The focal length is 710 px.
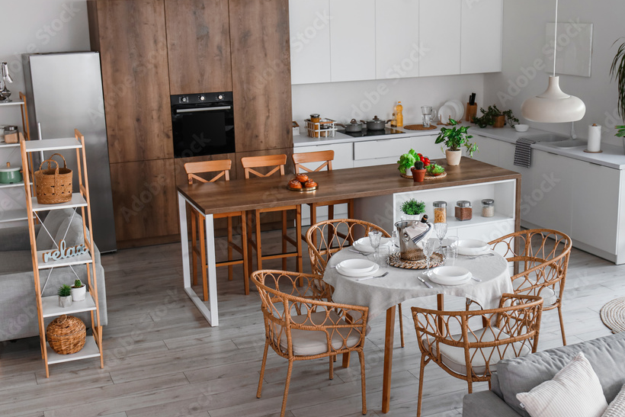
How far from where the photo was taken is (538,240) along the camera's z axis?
7.15 metres

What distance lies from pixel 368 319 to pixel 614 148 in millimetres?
4027

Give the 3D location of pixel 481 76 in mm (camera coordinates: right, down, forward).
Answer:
(2096, -1637, 8763)

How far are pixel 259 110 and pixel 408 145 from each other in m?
1.75

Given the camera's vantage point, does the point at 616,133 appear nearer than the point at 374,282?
No

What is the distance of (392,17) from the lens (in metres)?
7.74

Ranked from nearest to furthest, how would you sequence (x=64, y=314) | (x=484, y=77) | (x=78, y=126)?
(x=64, y=314), (x=78, y=126), (x=484, y=77)

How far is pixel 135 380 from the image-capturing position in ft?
15.1

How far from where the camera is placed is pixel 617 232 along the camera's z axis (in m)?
6.26

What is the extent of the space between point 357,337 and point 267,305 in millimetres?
548

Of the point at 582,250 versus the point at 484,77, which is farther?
the point at 484,77

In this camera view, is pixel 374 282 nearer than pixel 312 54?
Yes

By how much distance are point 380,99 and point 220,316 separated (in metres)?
3.83

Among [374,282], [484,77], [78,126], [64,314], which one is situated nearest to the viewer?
[374,282]

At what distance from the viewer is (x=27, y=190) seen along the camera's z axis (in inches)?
177

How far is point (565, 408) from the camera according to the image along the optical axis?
2.89 m

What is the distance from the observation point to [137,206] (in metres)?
7.05

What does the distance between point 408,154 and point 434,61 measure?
2585 mm

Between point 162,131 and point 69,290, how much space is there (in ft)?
8.26

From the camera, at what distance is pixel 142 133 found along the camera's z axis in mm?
6888

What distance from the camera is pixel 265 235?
297 inches

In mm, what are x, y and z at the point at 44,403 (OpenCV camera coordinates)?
(-1625, 1184, 4361)

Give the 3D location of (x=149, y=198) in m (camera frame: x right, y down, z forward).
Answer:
(-1.61, -0.10, 7.07)
